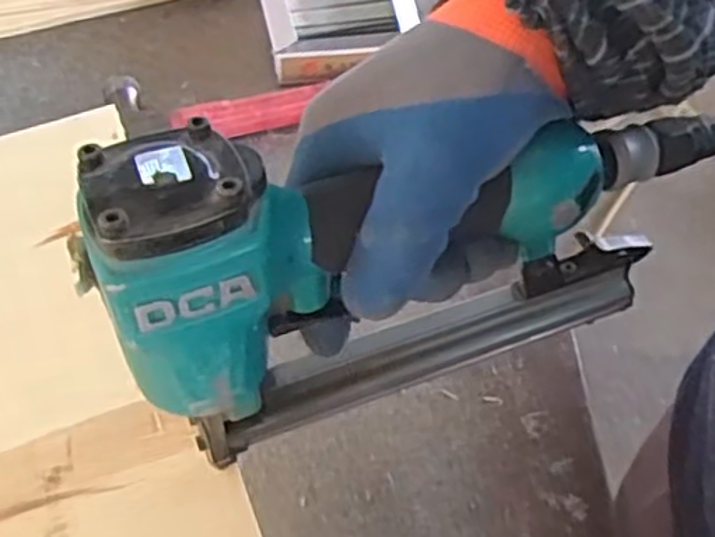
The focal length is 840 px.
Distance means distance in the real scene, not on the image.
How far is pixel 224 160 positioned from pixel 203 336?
6.0 centimetres

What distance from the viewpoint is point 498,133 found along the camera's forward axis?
28.6cm

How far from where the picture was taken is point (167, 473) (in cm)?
38.2

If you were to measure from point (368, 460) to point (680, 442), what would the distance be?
306 millimetres

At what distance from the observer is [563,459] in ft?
1.723

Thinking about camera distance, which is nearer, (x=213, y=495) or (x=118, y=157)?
(x=118, y=157)

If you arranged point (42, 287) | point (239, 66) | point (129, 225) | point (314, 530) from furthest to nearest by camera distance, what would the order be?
1. point (239, 66)
2. point (314, 530)
3. point (42, 287)
4. point (129, 225)

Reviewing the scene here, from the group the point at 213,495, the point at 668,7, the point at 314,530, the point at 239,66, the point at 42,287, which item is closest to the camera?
the point at 668,7

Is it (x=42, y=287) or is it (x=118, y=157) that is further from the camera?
(x=42, y=287)

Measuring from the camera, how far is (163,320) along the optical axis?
10.62 inches

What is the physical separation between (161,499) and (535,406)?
0.862 feet

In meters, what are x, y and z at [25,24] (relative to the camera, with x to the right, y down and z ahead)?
(-0.296, -0.218, 0.745)

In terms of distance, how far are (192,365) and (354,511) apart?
241mm

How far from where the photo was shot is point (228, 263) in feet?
0.878

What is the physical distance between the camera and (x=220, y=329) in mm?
285

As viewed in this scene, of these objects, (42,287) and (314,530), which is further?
(314,530)

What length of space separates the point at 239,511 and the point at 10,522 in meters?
0.102

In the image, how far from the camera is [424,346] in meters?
0.376

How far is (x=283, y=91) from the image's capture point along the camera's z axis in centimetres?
66.6

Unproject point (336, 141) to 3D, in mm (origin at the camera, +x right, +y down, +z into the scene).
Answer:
(-8, -46, 305)

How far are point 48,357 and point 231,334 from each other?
0.558ft

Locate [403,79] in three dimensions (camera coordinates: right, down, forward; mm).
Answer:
(16, -66, 292)

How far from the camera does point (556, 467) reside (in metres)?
0.522
